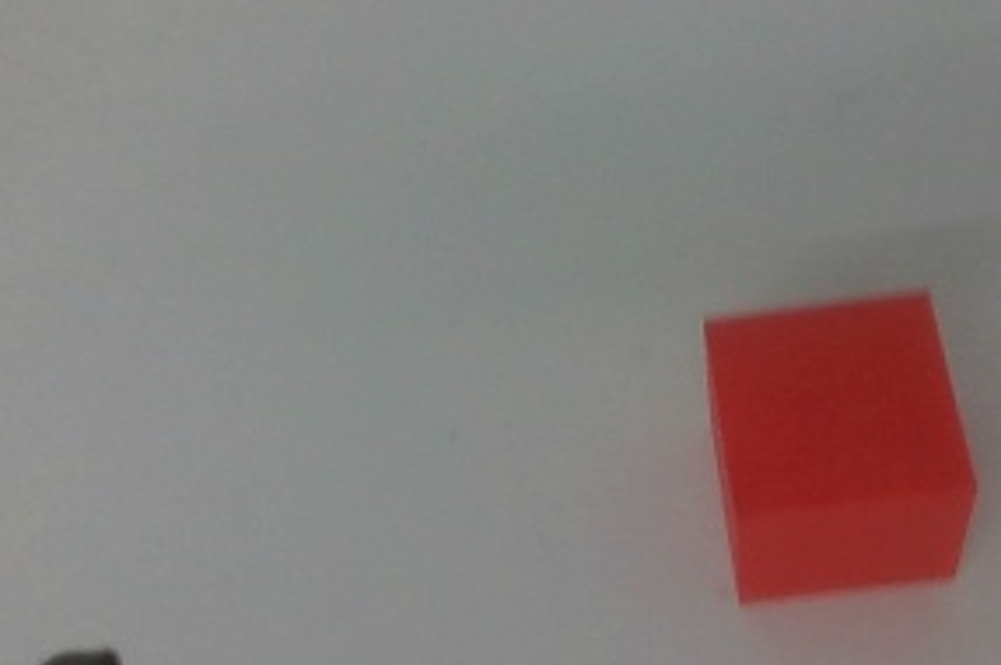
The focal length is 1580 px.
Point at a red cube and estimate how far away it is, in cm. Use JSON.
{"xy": [848, 477], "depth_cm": 33.2}
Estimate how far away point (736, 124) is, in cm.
45.2
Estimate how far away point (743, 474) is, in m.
0.335
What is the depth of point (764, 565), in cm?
35.4
